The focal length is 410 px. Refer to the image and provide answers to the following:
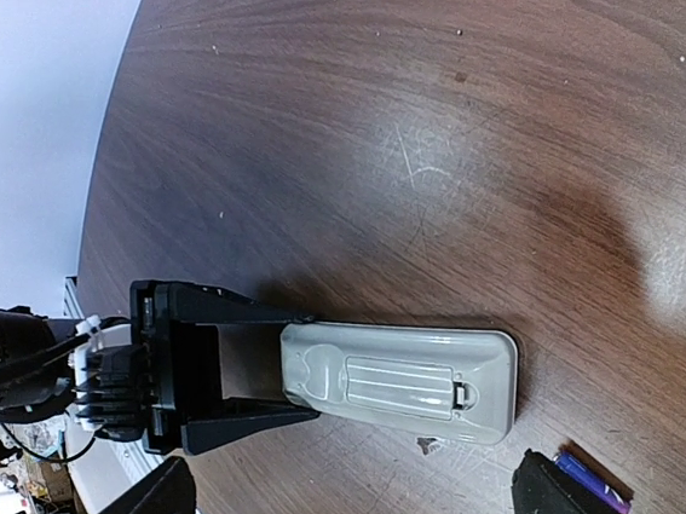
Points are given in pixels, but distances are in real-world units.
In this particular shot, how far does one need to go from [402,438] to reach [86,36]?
2.032 ft

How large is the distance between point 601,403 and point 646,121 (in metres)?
0.117

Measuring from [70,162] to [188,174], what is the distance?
34.7 centimetres

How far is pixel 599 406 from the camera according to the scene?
0.458ft

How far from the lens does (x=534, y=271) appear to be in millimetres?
160

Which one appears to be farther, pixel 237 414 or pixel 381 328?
pixel 237 414

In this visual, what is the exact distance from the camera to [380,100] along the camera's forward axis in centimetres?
20.8

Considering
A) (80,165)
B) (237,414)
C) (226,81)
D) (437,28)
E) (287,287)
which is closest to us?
(437,28)

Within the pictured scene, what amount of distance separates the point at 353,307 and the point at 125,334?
0.466ft

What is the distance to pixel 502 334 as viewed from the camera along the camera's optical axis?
15.4 cm

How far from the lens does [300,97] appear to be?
0.246m

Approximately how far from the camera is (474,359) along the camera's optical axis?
0.155 meters

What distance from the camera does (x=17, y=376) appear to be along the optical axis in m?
0.163

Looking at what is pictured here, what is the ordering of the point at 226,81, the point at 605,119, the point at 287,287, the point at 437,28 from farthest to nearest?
the point at 226,81 > the point at 287,287 > the point at 437,28 > the point at 605,119

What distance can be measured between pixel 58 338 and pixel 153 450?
0.094 m

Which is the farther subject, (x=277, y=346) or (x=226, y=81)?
(x=226, y=81)

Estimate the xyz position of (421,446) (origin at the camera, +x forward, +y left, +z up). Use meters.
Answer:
(0.192, -0.040, -0.097)

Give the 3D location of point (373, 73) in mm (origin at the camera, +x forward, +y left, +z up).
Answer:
(211, -16, 101)

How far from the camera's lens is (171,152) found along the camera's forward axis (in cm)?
35.3

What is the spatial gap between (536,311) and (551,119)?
8.3 cm

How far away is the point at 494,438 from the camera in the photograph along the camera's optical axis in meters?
0.152

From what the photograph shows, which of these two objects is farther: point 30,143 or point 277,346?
point 30,143

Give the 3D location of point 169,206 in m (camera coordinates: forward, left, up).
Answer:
(0.350, 0.157, 0.047)
